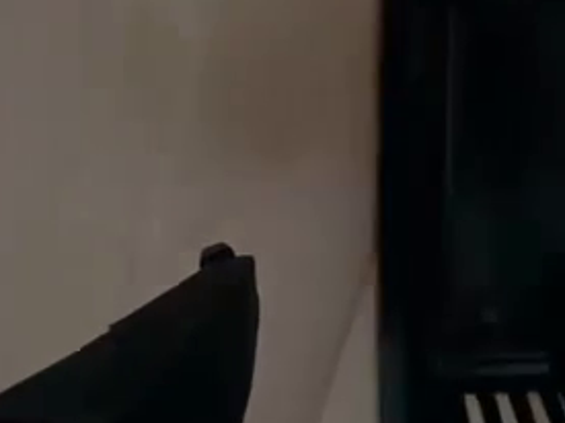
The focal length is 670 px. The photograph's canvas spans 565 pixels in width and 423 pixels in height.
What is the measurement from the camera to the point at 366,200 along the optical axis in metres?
0.152

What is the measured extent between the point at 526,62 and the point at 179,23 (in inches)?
2.92

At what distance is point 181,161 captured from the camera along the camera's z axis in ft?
0.496

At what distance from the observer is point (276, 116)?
0.146 metres

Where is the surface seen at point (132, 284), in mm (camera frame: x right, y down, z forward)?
(-35, 17, 164)

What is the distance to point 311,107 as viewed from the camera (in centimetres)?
14.5

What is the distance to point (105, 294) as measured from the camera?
0.165 metres

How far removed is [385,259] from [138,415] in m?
0.102

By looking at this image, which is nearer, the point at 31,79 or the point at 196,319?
the point at 196,319

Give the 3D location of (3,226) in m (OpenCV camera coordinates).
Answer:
(-0.063, 0.003, 0.159)

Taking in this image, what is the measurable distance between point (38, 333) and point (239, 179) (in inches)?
2.52

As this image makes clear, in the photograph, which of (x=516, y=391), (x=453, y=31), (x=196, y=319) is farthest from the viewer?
(x=516, y=391)

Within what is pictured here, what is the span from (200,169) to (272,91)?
24 mm

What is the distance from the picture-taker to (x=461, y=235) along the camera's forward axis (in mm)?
153

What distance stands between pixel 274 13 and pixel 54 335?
95 millimetres

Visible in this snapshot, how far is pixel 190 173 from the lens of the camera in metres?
0.153

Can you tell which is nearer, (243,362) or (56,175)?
(243,362)

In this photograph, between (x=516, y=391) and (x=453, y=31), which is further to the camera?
(x=516, y=391)

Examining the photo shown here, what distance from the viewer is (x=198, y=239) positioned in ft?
0.521

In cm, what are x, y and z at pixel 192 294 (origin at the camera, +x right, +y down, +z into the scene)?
(-1.1, 1.0, 8.7)

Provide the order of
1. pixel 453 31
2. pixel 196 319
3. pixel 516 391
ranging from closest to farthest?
pixel 196 319
pixel 453 31
pixel 516 391

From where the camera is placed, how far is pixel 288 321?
16.6 cm
